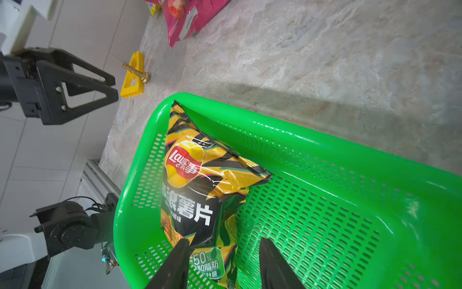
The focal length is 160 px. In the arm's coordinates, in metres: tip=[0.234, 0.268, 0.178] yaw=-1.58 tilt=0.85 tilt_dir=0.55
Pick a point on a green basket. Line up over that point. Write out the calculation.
Green basket: at (358, 213)
Where the gripper would land: (283, 215)
Offset right in the image: about 0.085 m
Offset up in the image: about 0.008 m
Image right, in the arm's axes = (cos(yaw), sin(yaw)) = (cos(-1.58), sin(-1.58)) = (-0.009, -1.000)
Image up, in the arm's axes = (-sin(yaw), cos(yaw)) = (1.000, -0.009)
Move = offset right * image right + offset up * image up = 0.085 * (-0.009, -1.000) + 0.008 * (1.000, -0.009) = (0.007, -0.085) m
New position = tip + move = (0.234, 0.268) + (0.007, -0.085) = (0.241, 0.183) m
Length of the move = sqrt(0.007^2 + (-0.085)^2) = 0.085 m
Lined up already (within 0.02 m)? 0.085 >= 0.02, so no
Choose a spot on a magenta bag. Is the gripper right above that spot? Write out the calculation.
Magenta bag: at (186, 14)
Where the gripper would land: (283, 215)
Offset right in the image: about -0.147 m
Offset up in the image: about 0.353 m
Image right, in the arm's axes = (cos(yaw), sin(yaw)) = (cos(-1.58), sin(-1.58)) = (-0.009, -1.000)
Image up, in the arm's axes = (-sin(yaw), cos(yaw)) = (1.000, -0.009)
Move = offset right * image right + offset up * image up = -0.147 * (-0.009, -1.000) + 0.353 * (1.000, -0.009) = (0.354, 0.144) m
New position = tip + move = (0.234, 0.268) + (0.354, 0.144) = (0.588, 0.412) m
Length of the move = sqrt(0.354^2 + 0.144^2) = 0.382 m
Lined up (within 0.02 m)? 0.382 >= 0.02, so no
